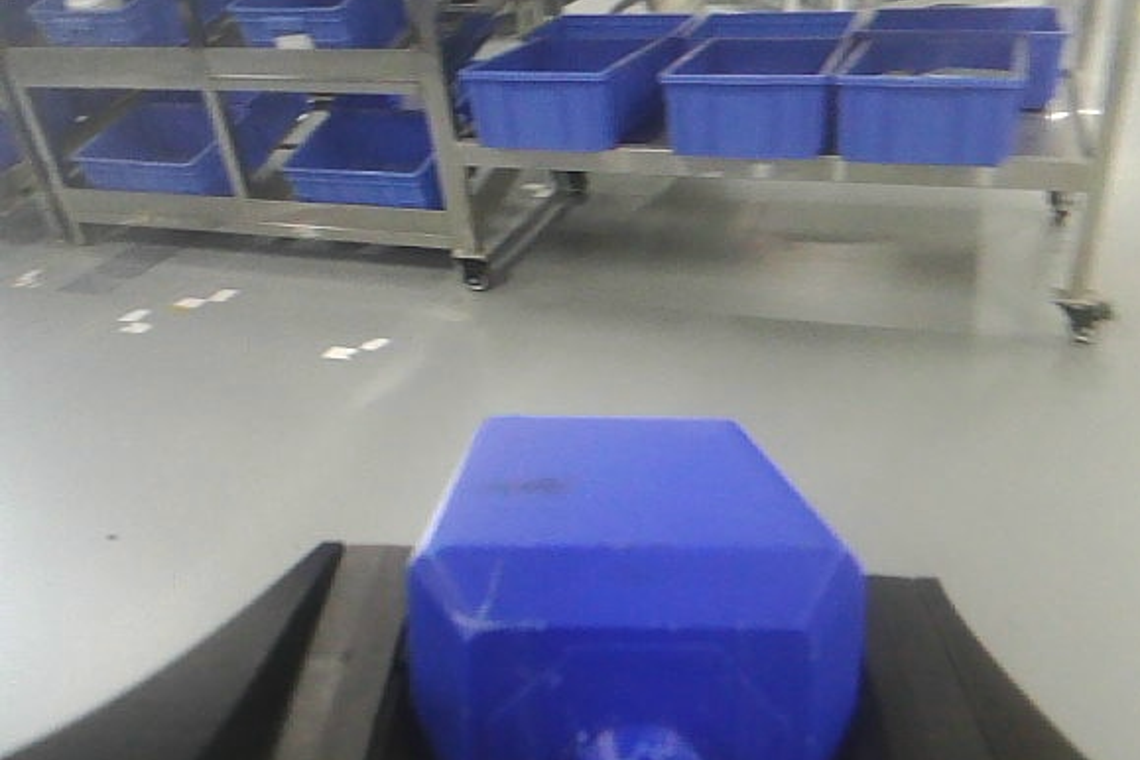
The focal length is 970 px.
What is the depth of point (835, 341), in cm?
215.7
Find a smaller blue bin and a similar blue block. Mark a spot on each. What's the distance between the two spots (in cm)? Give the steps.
Smaller blue bin: pixel (375, 158), depth ≈ 267.9 cm
Similar blue block: pixel (636, 625), depth ≈ 8.5 cm
Gap across the image ≈ 97.0 cm
Depth gap = 267.9 - 8.5 = 259.4 cm
Total distance = sqrt(gap across the image^2 + depth gap^2) = sqrt(97.0^2 + 259.4^2) = 276.9 cm
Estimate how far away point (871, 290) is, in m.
2.35
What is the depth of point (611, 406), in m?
2.00
